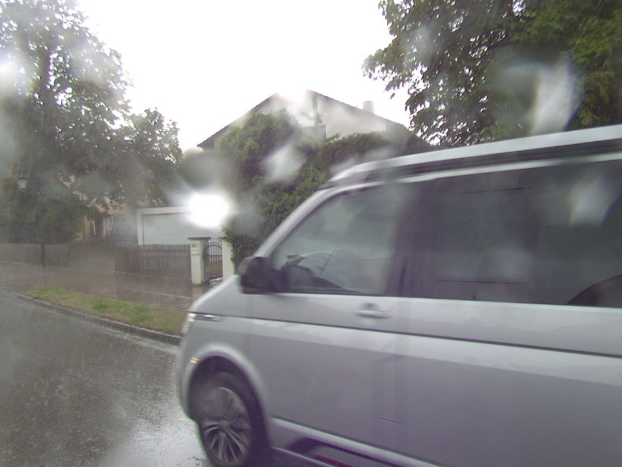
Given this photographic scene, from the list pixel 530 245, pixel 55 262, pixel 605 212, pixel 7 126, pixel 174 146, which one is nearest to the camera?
pixel 605 212

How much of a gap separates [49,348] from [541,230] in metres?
31.5

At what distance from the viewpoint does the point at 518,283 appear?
2248 mm

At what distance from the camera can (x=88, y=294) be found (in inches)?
547

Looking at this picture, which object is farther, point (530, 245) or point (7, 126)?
point (7, 126)

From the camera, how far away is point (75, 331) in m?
9.35

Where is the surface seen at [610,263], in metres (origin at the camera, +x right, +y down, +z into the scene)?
(1.13, 0.11, 1.98)

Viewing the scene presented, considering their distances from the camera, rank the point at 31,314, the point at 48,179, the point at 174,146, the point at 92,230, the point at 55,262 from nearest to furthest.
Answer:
the point at 31,314 < the point at 55,262 < the point at 48,179 < the point at 174,146 < the point at 92,230

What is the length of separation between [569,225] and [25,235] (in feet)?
120

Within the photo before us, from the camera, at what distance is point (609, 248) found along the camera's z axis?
6.63 ft

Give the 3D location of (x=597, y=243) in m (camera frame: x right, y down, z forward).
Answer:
(1.12, 0.04, 2.05)

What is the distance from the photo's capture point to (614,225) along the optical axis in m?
1.97

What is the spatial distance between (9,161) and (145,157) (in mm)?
7079

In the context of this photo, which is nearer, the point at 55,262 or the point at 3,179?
the point at 55,262

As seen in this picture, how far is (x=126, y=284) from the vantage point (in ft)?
61.1

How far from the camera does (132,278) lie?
59.8 ft

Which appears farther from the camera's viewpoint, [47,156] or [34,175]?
[47,156]

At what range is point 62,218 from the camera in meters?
29.6

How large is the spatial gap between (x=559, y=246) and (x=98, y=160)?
1225 inches

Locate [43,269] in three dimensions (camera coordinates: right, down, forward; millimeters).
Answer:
(-12875, 1679, 25395)

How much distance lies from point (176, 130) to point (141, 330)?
25.5 m

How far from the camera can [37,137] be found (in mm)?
31968

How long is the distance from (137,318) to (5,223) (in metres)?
27.3
